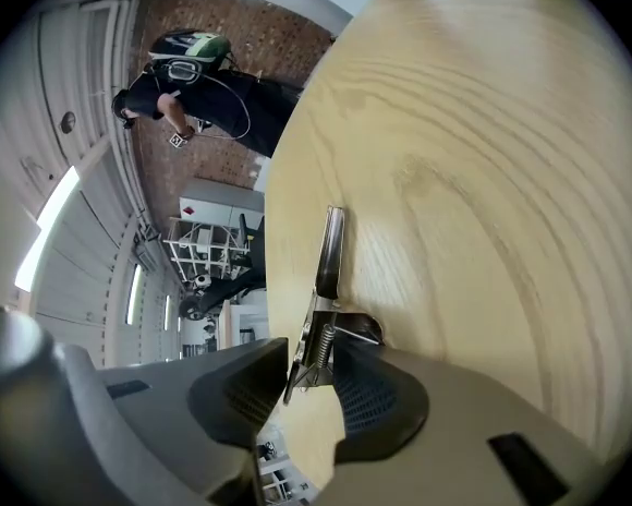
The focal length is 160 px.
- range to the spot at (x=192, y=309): 1.0 metres
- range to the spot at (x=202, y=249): 3.4 metres
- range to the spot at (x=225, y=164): 2.4 metres
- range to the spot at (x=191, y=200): 2.2 metres
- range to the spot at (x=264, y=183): 2.9 metres
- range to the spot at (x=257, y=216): 2.8 metres
